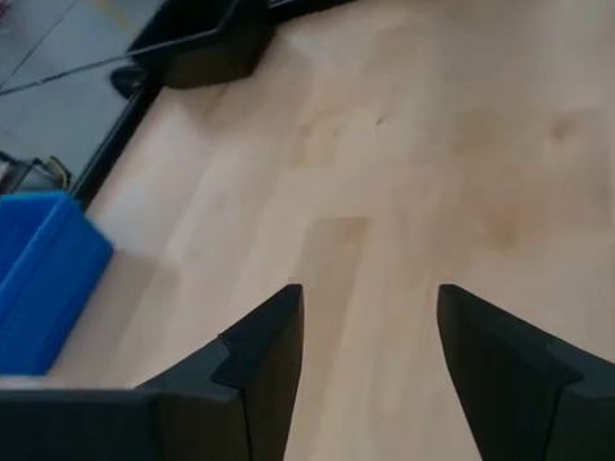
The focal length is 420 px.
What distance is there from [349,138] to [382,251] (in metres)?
0.115

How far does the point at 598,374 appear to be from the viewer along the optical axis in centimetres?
5.7

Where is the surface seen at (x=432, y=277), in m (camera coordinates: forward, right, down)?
(0.237, 0.073, 0.027)

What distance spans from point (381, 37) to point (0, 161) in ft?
9.593

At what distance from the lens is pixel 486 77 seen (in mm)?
303

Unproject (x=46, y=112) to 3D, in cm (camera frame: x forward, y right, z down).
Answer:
(321.9, -195.0, -88.9)

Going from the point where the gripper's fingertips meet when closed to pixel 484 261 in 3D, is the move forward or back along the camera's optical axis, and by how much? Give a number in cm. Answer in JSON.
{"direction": "forward", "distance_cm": 11.9}

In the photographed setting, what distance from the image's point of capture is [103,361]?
0.328m

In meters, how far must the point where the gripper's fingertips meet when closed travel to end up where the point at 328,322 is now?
0.149

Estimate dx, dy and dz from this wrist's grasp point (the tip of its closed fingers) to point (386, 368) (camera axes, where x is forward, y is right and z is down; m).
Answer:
(0.113, 0.026, 0.054)

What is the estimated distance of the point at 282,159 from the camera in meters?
0.360

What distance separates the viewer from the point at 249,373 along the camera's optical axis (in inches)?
2.47

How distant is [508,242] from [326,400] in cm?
13.5

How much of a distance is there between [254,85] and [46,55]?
15.051ft

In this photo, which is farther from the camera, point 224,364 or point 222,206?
point 222,206

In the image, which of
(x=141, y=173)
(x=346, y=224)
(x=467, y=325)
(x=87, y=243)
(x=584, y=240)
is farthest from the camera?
(x=141, y=173)

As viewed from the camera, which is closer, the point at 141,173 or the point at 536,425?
the point at 536,425

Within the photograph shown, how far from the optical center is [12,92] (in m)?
3.828

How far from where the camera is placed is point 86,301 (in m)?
0.379

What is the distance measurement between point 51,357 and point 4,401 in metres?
0.378

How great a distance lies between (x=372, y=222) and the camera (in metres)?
0.279

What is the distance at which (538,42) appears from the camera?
0.975 ft

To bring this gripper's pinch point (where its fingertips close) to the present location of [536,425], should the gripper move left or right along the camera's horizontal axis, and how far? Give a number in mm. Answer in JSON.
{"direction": "right", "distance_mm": 18}

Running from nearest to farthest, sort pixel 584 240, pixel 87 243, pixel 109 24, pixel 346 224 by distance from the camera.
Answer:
pixel 584 240
pixel 346 224
pixel 87 243
pixel 109 24

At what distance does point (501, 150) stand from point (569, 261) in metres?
0.089

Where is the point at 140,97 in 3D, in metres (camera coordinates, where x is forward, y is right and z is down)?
(0.531, -0.208, -0.166)

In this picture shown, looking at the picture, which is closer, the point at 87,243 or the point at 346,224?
the point at 346,224
